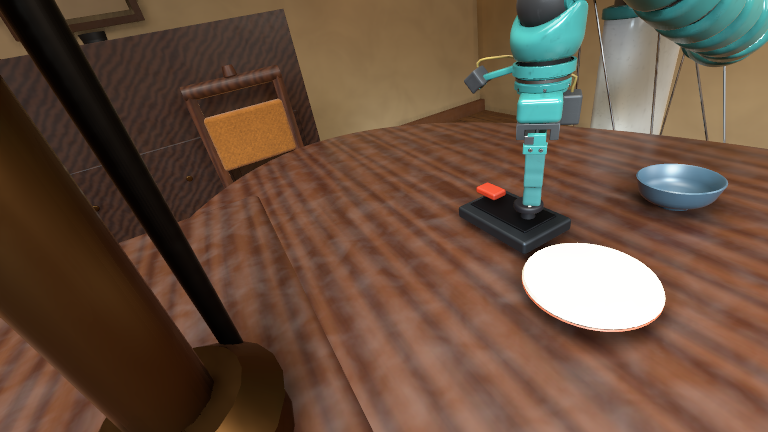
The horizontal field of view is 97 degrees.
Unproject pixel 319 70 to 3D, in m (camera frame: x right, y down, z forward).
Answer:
(-0.556, -1.255, 2.935)

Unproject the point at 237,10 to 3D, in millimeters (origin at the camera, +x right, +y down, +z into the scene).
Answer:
(-1080, -1514, 2508)

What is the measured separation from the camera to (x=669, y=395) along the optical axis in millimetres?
308

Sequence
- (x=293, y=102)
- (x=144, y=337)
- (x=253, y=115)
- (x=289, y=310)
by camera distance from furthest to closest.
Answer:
(x=293, y=102)
(x=253, y=115)
(x=289, y=310)
(x=144, y=337)

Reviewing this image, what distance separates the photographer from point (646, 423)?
293 mm

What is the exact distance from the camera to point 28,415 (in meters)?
0.413

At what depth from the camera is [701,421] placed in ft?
0.941

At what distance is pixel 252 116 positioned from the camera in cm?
172.7

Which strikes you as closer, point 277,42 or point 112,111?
point 112,111

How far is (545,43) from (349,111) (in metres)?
2.987

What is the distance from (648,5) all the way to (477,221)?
0.358 metres

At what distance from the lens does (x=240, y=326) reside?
18.84 inches

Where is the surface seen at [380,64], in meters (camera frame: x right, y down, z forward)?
(-0.033, -1.409, 3.165)

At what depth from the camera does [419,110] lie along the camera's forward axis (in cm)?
354.6

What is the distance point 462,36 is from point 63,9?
3.128 meters

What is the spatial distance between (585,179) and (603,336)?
0.391 m

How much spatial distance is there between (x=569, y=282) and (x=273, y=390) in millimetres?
345

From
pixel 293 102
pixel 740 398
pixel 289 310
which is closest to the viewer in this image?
pixel 740 398

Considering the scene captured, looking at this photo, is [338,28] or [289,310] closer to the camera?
[289,310]

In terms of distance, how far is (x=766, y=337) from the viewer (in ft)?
1.111

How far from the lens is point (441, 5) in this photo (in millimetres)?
3223

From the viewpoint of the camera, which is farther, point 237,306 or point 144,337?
point 237,306

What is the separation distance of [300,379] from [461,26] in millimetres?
3765
